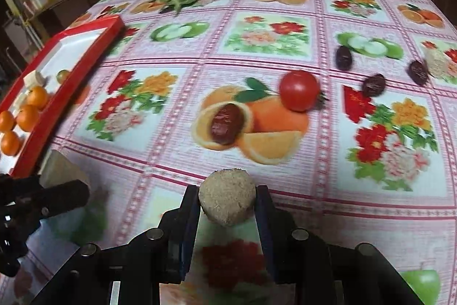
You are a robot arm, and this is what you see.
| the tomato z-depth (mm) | 149 |
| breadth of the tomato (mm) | 30 |
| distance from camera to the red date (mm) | 153 |
